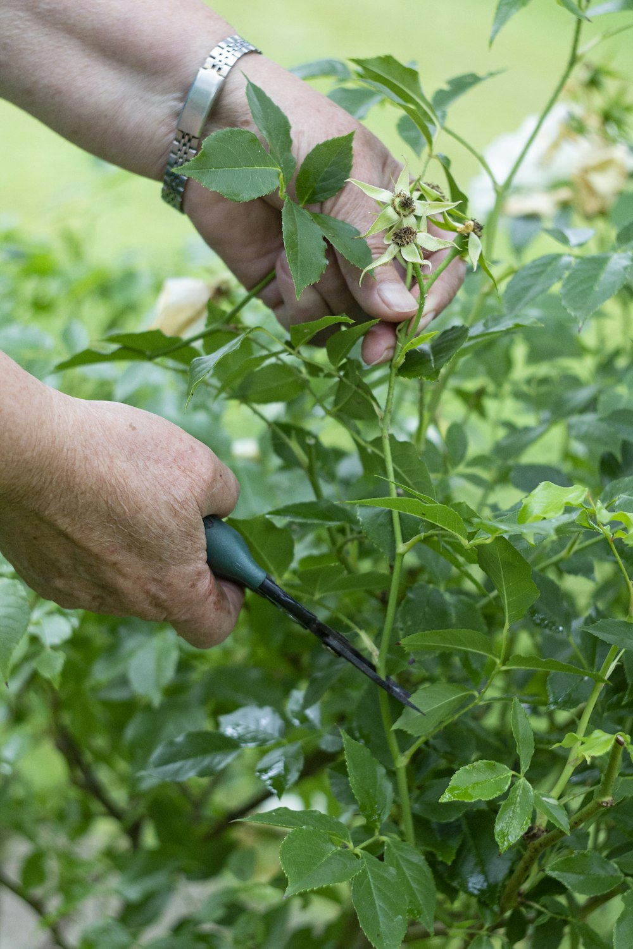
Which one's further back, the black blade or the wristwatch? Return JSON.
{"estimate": "wristwatch"}

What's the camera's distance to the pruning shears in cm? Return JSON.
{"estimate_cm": 47.7}

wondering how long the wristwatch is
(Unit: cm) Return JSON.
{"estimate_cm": 7.0}

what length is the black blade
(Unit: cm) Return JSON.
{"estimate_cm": 7.1}

